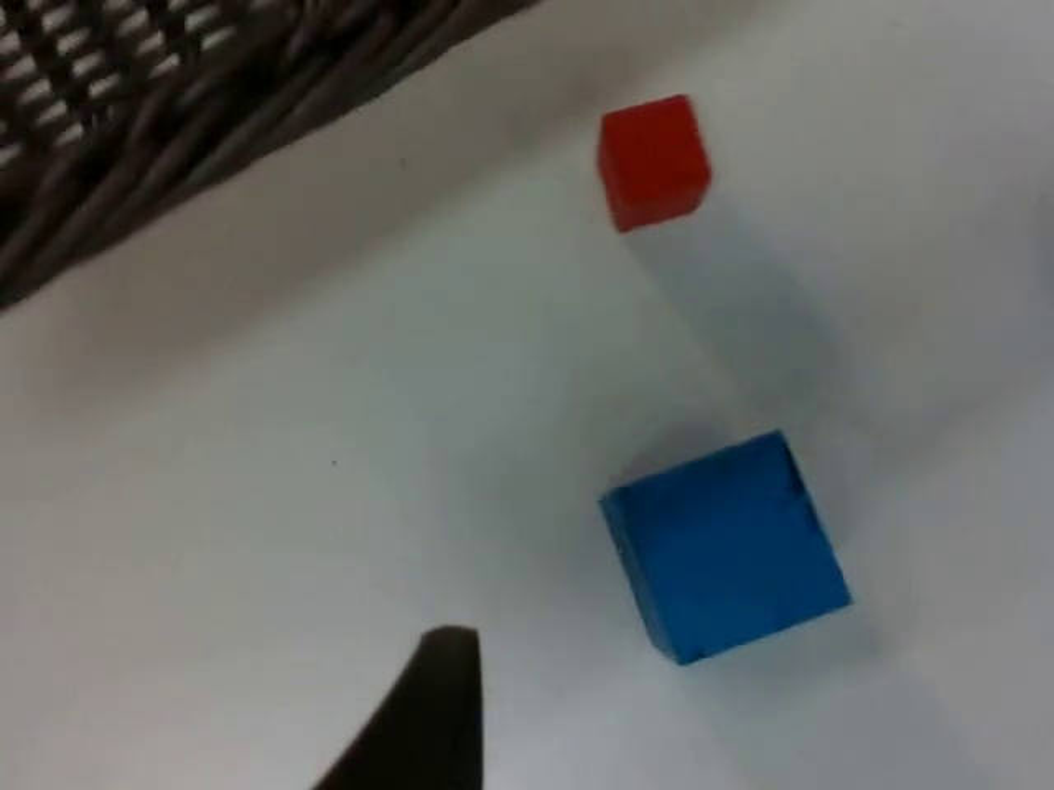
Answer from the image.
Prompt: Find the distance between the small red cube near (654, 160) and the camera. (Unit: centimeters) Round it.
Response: The depth is 30 centimeters.

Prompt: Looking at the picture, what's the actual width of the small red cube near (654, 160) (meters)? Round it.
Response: Roughly 0.03 meters.

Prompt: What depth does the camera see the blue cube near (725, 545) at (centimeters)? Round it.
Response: Somewhere near 26 centimeters.

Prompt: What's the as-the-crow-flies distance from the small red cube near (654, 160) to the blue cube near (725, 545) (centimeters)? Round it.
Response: roughly 12 centimeters

